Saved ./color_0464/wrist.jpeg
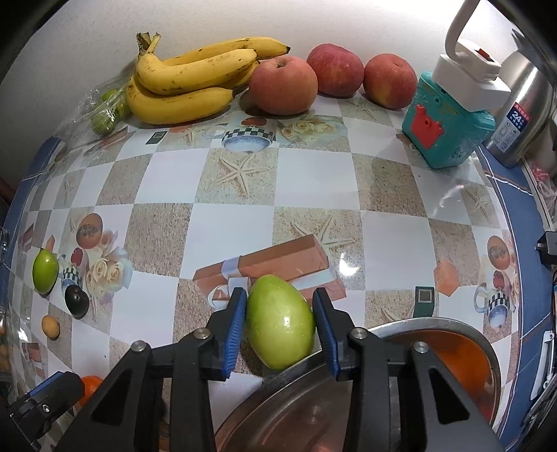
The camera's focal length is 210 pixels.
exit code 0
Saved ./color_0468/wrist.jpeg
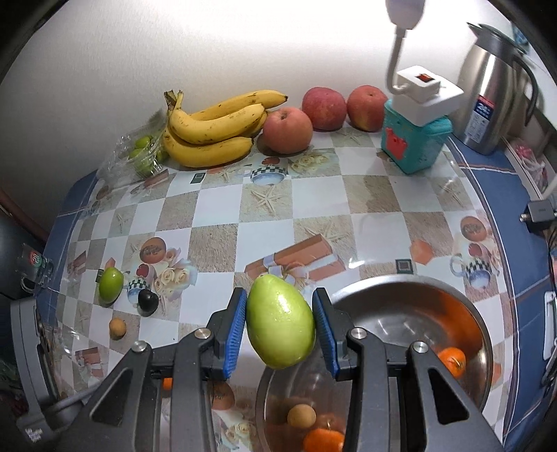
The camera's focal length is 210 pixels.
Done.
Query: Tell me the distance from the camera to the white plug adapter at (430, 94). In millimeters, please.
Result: About 141 mm
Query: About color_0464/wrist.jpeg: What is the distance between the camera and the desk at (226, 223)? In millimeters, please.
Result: About 160 mm
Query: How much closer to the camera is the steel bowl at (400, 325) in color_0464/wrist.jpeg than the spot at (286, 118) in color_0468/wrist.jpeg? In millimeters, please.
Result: 160 mm
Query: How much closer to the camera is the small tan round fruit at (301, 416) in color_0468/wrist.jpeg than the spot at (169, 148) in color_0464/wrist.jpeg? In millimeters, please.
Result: 54 mm
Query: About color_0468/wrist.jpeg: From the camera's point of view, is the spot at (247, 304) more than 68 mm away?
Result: Yes
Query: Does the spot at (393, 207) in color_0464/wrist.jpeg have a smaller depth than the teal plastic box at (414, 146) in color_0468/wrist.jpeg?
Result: Yes
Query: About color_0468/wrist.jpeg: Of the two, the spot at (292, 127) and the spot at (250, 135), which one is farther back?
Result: The spot at (250, 135)
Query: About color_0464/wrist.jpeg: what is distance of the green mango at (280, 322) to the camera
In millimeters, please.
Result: About 101 mm
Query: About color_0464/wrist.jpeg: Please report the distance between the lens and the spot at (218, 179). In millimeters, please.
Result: About 174 mm
